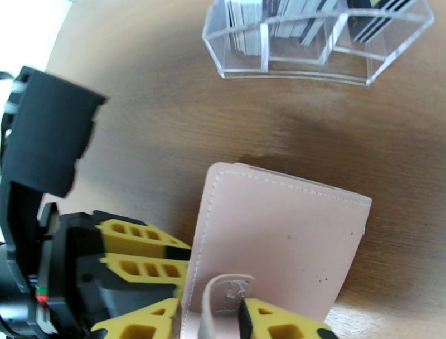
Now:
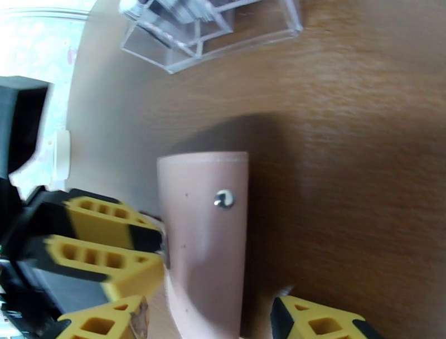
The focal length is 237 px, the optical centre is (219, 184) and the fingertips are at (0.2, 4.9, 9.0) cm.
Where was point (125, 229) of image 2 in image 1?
[163, 251]
